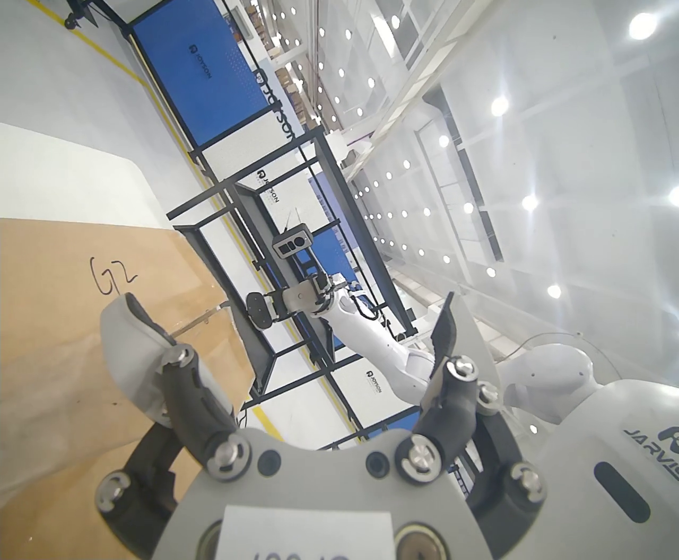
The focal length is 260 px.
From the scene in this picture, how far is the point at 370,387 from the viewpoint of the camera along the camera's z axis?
325.4 cm

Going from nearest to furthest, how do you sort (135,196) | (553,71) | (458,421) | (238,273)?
(458,421) < (135,196) < (238,273) < (553,71)

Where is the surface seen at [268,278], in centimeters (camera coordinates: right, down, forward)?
(-72.0, -8.3, 324.5)

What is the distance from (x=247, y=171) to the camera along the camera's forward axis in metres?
0.814

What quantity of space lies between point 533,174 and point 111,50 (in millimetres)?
5778

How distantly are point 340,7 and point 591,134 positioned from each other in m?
4.590

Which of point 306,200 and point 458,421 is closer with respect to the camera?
point 458,421

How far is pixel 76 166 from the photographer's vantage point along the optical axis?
1.374ft

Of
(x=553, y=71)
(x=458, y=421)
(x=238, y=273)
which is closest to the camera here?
(x=458, y=421)

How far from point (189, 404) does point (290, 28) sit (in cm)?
691.9

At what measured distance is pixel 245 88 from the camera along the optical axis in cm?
257.8

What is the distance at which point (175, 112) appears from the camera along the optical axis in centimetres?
263.7

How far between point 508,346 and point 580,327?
1.264 meters

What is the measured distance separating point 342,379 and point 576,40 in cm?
535.4

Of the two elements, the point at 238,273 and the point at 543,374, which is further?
the point at 238,273

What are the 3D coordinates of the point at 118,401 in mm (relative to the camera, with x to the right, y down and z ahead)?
(-139, 78, 163)

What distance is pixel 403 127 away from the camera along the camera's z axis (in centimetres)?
545.7

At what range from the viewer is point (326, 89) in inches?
214.36

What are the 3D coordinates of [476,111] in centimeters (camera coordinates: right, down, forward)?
(265.5, -302.3, 424.6)

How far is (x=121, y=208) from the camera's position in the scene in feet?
1.607

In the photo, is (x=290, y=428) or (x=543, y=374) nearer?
(x=543, y=374)

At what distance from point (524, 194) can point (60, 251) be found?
5764 mm

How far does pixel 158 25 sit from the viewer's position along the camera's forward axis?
241.9cm
